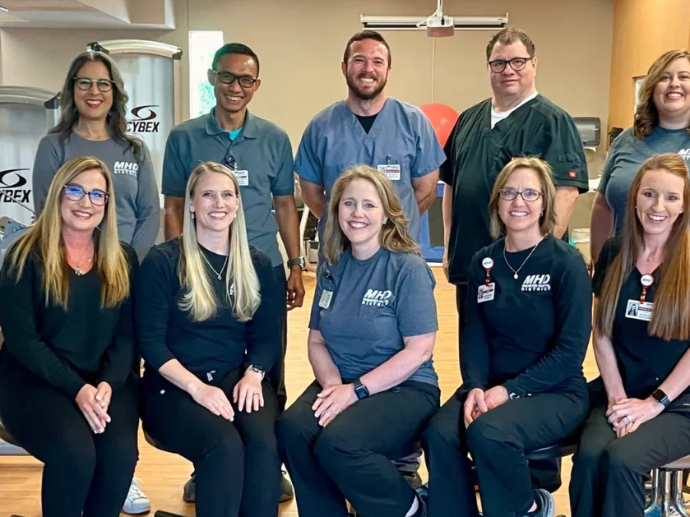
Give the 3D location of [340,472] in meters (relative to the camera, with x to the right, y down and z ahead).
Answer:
(-0.01, 0.60, 2.13)

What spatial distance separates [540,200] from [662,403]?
2.25 feet

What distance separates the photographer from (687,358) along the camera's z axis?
2162mm

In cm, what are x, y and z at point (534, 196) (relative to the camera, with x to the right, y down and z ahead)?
(57, -19, 227)

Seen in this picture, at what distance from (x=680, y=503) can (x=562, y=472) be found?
3.14 feet

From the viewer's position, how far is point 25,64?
27.9 feet

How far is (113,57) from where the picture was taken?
590cm

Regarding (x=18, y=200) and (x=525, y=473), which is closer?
(x=525, y=473)

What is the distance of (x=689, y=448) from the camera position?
6.81 ft

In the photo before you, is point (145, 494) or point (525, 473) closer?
point (525, 473)

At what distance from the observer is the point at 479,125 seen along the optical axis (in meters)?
2.75

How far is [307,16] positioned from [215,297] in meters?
6.84

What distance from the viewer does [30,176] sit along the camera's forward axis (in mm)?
4016

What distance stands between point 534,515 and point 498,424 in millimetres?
334

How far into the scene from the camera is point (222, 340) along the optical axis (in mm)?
2351

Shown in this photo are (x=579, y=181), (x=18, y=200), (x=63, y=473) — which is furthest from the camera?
(x=18, y=200)

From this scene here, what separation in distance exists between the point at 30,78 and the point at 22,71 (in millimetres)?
109

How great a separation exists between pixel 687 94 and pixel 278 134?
1.42 m

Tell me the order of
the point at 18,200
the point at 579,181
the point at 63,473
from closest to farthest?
the point at 63,473, the point at 579,181, the point at 18,200

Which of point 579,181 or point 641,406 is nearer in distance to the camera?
point 641,406

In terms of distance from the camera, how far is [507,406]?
2.19m

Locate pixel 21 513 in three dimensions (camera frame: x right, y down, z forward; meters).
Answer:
(-1.18, 0.93, 2.81)

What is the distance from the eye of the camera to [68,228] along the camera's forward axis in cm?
236
